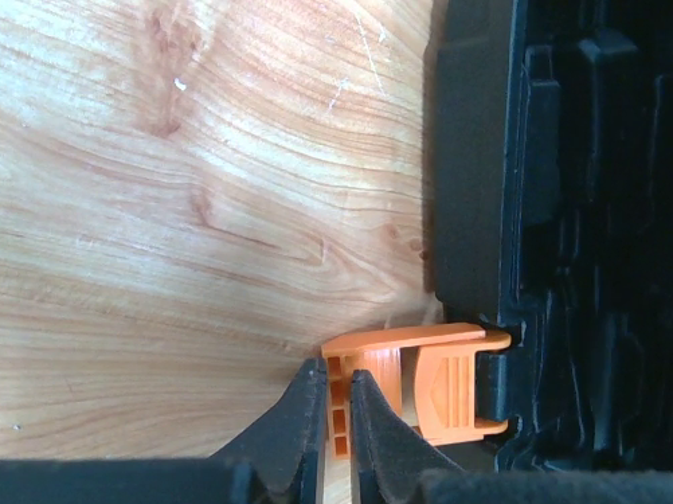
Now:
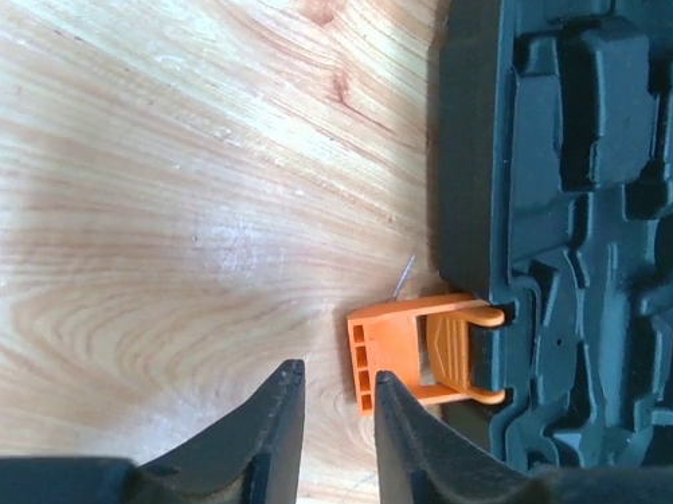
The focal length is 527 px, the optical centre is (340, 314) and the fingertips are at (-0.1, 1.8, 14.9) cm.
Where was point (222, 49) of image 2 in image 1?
[22, 187]
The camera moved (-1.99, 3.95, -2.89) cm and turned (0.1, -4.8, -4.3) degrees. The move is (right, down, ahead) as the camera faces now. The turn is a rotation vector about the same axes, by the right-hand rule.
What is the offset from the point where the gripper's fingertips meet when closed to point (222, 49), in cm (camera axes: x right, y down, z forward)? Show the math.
Match in image 1: (22, 187)
Lens distortion: small
With the camera's turn undone = (22, 187) rotated by (-0.1, 4.8, 4.3) degrees = (89, 173)
Disparity in x = 89 - 222 = -133 px
Pixels from centre = 89 - 340 = -251 px
Depth = (focal length * move right - pixels from centre * move ahead) / disparity = (527 * (-1.99) - (-251) * (-2.89)) / (-133) = (-1048.73 - 725.39) / (-133) = -1774.12 / (-133) = 13.3 cm
Right of the camera = (x - centre x) * depth / focal length = (222 - 340) * 13.3 / 527 = -3.0 cm
Down from the camera = (y - centre y) * depth / focal length = (49 - 314) * 13.3 / 527 = -6.7 cm
From the fingertips = (right, down, depth) - fingertips = (-3.0, -6.7, 13.3) - (-0.1, 1.8, 14.9) = (-2.9, -8.5, -1.6) cm
Between the fingers? no
